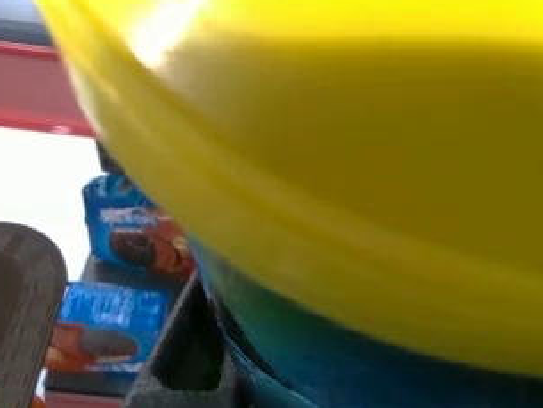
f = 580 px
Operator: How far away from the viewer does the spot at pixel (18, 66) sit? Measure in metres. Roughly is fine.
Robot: 0.27 meters from the camera.
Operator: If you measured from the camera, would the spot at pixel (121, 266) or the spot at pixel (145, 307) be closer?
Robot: The spot at pixel (145, 307) is in front.
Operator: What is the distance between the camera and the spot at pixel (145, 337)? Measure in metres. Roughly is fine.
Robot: It's roughly 0.52 meters from the lens.
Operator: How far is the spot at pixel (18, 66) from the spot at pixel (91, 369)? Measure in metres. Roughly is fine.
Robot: Best guess: 0.34 meters.
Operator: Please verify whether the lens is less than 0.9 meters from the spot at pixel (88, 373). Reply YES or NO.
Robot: YES
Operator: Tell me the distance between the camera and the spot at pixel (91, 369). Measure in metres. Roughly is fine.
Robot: Approximately 0.53 meters.
